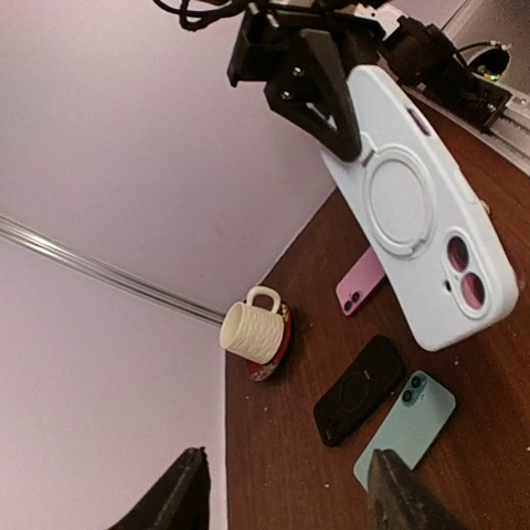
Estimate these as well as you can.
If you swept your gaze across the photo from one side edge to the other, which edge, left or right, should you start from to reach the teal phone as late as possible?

left

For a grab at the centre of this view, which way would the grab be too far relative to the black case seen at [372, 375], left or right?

left

